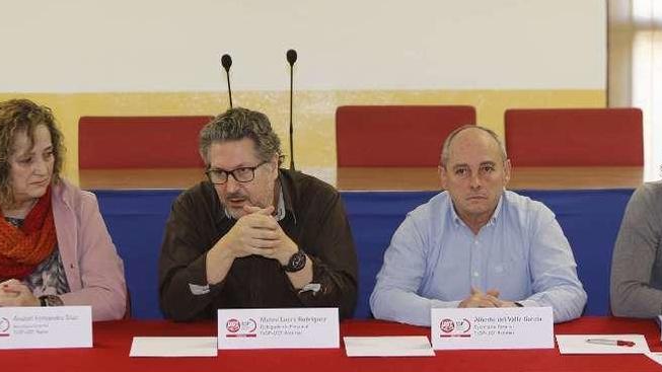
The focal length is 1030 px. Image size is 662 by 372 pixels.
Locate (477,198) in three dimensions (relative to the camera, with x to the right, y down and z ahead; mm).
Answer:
(356, 29, 2495)

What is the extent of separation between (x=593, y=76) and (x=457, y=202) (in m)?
3.78

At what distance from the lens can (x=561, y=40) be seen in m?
6.03

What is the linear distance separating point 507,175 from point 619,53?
3833 millimetres

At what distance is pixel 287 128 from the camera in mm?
6129

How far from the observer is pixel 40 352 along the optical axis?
198 centimetres

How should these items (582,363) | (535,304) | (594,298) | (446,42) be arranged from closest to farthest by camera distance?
(582,363) < (535,304) < (594,298) < (446,42)

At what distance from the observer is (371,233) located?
3.47m

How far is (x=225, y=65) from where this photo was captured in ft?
12.6

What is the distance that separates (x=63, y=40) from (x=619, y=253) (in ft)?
14.4

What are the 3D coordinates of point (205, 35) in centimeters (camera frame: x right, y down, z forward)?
(-74, -88, 608)

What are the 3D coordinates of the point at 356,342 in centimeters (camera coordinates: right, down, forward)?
(5, 31, 202)

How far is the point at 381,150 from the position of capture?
173 inches

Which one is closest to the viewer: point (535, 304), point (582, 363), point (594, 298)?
point (582, 363)

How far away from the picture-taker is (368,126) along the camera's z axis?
14.4ft

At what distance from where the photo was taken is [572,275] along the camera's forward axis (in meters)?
2.45

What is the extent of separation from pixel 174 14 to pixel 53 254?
3.72 meters

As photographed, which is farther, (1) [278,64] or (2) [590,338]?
(1) [278,64]

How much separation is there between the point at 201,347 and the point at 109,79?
14.4 ft

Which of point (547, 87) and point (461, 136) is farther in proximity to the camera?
point (547, 87)

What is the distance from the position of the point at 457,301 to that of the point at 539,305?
237mm

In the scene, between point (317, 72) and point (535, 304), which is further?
point (317, 72)

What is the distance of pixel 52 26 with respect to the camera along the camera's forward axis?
20.1 feet
